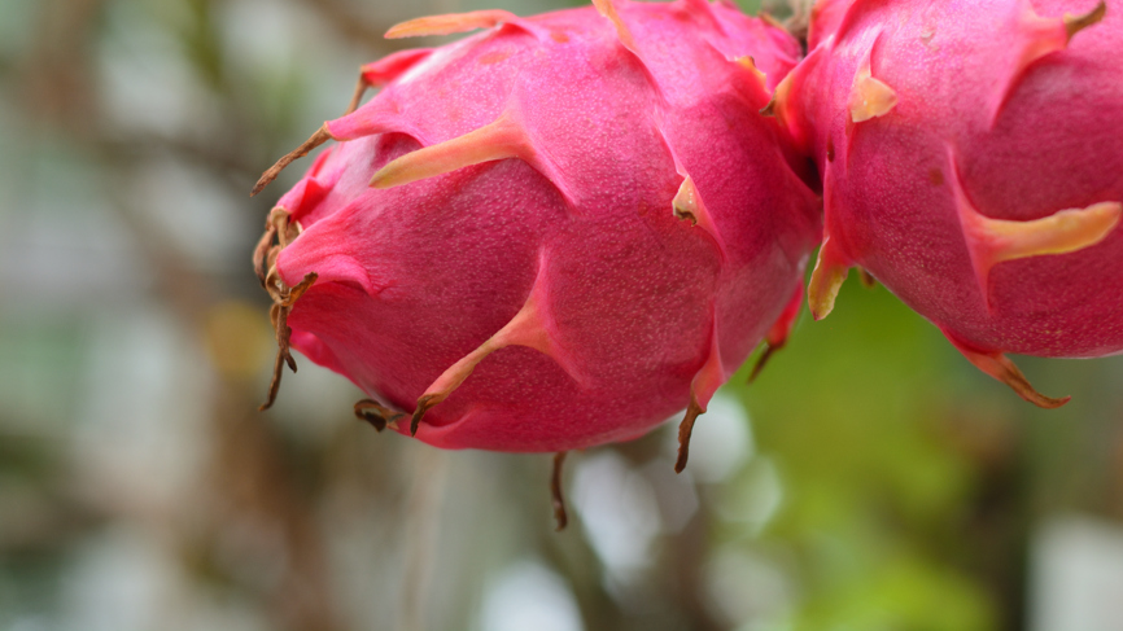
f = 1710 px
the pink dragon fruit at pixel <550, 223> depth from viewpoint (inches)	12.7
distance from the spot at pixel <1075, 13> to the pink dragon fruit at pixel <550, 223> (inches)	4.1
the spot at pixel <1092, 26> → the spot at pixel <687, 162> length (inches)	3.3
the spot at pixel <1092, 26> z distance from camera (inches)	12.0
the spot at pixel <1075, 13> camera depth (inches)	12.0
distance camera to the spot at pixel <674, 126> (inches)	13.4
